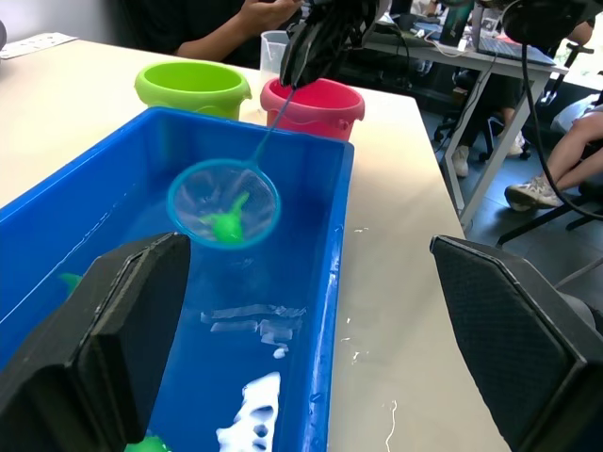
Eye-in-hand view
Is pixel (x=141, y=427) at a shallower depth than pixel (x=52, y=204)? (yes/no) yes
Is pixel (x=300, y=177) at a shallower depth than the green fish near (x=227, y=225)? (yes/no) no
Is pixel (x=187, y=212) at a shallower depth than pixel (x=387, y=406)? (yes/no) no
